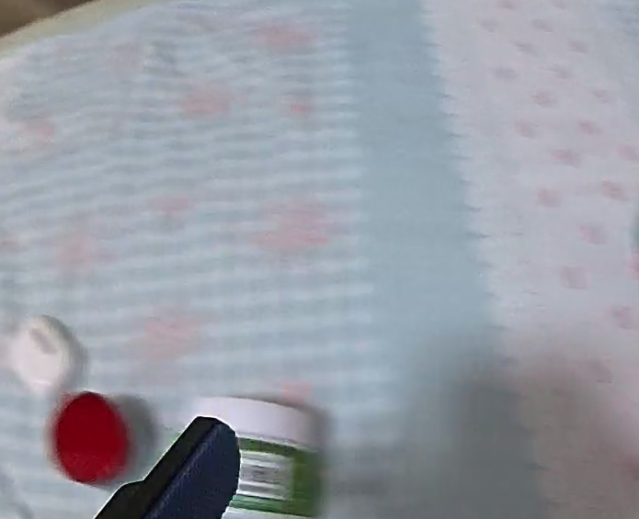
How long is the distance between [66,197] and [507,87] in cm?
36.7

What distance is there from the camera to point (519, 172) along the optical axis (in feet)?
1.227

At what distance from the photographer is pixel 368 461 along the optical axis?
299 millimetres

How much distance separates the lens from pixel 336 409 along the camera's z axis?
0.318 metres

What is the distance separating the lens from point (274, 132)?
1.408 ft

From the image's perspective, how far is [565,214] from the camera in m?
0.351

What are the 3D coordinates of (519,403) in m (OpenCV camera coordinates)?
(0.110, 0.082, 0.298)

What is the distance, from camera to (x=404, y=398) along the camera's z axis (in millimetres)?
313

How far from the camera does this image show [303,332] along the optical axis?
0.345 m

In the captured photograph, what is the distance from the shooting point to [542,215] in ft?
1.163

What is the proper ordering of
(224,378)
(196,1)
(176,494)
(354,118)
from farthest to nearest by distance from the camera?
(196,1) > (354,118) > (224,378) > (176,494)

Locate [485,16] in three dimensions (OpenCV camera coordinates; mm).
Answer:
(137, -218, 456)

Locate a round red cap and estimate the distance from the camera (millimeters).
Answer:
(90, 437), 299 millimeters

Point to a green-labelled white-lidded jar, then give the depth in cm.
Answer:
(272,469), 25.4 cm

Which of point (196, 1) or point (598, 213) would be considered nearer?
point (598, 213)

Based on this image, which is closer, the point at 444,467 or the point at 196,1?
the point at 444,467

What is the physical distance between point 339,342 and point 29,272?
0.257 m

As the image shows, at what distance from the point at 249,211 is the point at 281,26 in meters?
0.202

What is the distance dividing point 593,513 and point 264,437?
0.586ft
